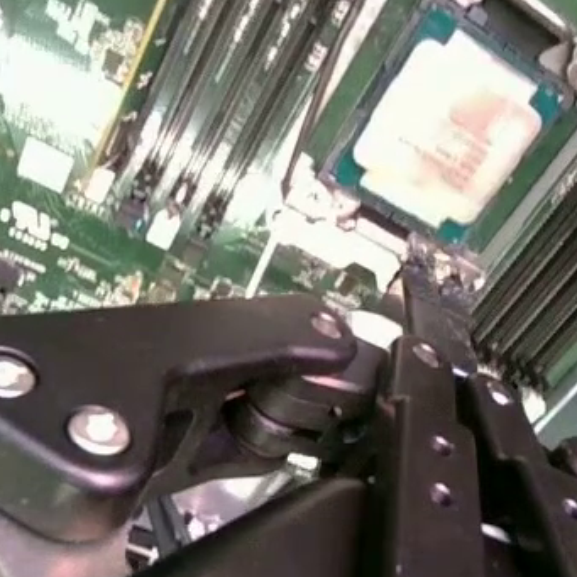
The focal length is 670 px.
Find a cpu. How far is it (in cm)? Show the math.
Position in the image: (450, 120)
Opposite edges: (395, 207), (499, 58)
Span in pixels = sqrt((499 - 395)^2 + (207 - 58)^2) = 182 px
Actual span ≈ 4.9 cm
Depth = focal length * actual span / span in pixels = 670 * 4.9 / 182 = 18.0 cm
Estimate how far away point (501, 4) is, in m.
0.18
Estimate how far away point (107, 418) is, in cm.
7.2
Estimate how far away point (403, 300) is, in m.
0.15
